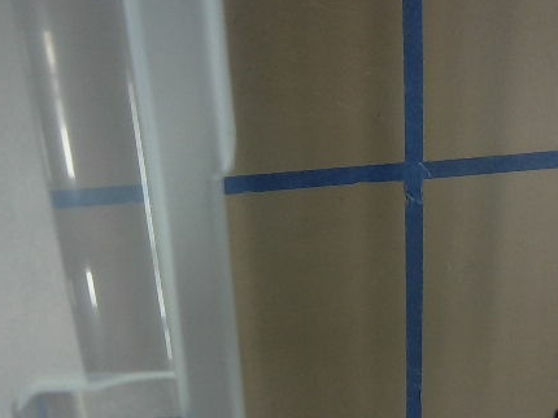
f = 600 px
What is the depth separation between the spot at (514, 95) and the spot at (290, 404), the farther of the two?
6.5 centimeters
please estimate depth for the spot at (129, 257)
33.8 centimeters
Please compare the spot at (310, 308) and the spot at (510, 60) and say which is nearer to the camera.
The spot at (510, 60)
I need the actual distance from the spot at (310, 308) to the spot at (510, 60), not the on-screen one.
17.5 centimeters
